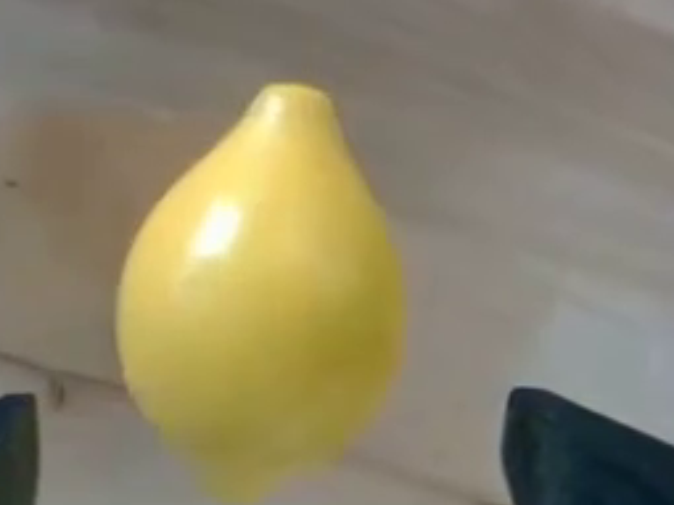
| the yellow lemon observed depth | 11.6 centimetres. |
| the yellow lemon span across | 4.4 centimetres. |
